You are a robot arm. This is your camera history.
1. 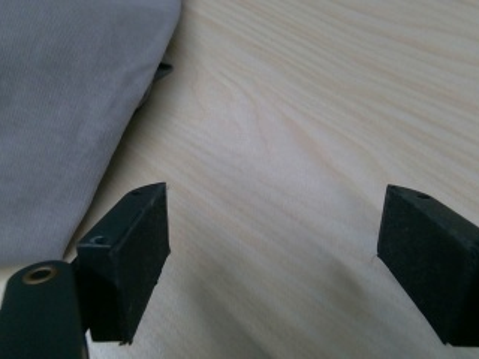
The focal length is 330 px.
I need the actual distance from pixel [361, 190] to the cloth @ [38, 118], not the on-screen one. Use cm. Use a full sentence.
Between pixel [361, 190] and the cloth @ [38, 118], the distance is 12.7 centimetres.
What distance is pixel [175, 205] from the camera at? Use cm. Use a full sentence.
The distance from the camera to pixel [175, 205] is 13.3 centimetres.
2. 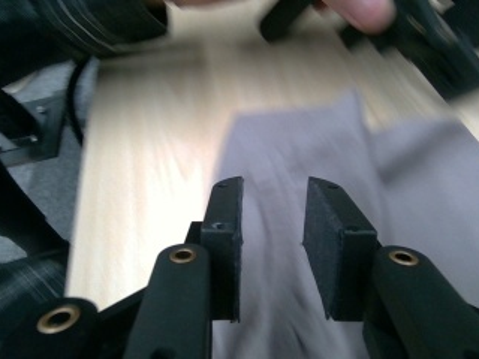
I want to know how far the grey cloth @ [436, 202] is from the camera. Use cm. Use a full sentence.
The grey cloth @ [436, 202] lies at roughly 16.6 centimetres from the camera.
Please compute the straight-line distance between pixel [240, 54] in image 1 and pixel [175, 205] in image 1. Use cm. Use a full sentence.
The distance separating pixel [240, 54] in image 1 and pixel [175, 205] in image 1 is roughly 9.4 centimetres.
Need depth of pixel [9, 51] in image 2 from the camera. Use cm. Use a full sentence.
From the lens, pixel [9, 51] in image 2 is about 20.3 centimetres away.
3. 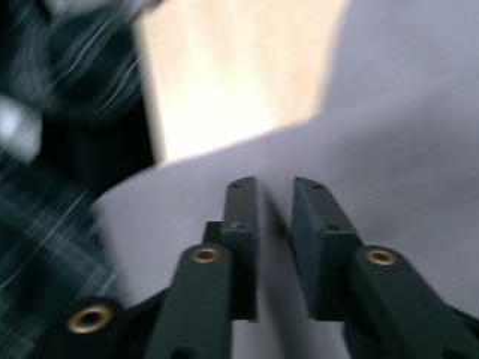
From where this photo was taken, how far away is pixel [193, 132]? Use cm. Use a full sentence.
The depth of pixel [193, 132] is 15.1 centimetres.
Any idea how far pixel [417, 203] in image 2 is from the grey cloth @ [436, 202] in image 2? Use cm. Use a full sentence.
Pixel [417, 203] in image 2 and the grey cloth @ [436, 202] in image 2 are 1.0 centimetres apart.
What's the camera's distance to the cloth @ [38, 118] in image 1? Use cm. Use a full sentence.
Measured from the camera, the cloth @ [38, 118] in image 1 is 11.8 centimetres away.
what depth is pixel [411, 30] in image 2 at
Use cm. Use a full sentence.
Pixel [411, 30] in image 2 lies at roughly 15.2 centimetres from the camera.
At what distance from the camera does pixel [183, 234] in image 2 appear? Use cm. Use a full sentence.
Looking through the camera, pixel [183, 234] in image 2 is about 17.8 centimetres away.
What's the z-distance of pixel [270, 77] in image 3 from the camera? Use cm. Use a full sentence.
The depth of pixel [270, 77] in image 3 is 15.0 centimetres.
